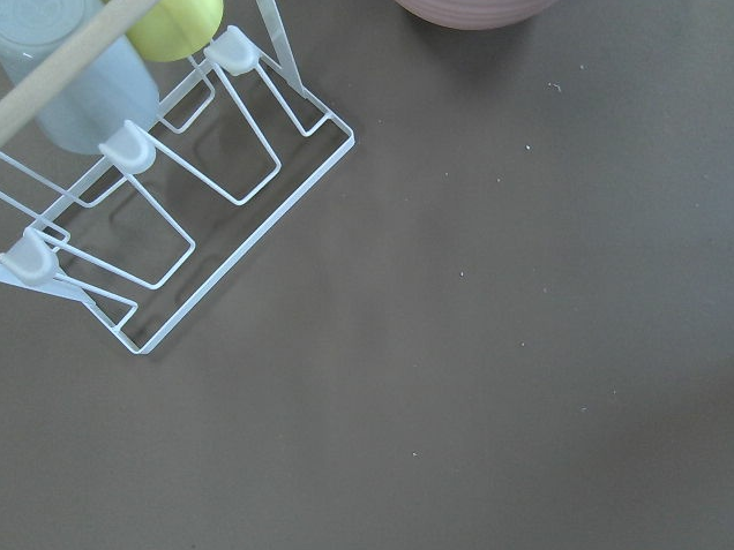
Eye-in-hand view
Seen from the camera, the spot at pixel (x=599, y=378) lies at a depth of 37.6cm.
Seen from the camera, the spot at pixel (x=160, y=74) lies at a depth of 42.8cm.
Seen from the camera, the spot at pixel (x=639, y=133) lies at a depth of 40.7cm.
Seen from the camera, the spot at pixel (x=539, y=356) lies at a depth of 38.1cm.
Seen from the camera, the spot at pixel (x=87, y=337) lies at a depth of 39.4cm.
Seen from the camera, the spot at pixel (x=107, y=187) lies at a depth of 41.3cm.
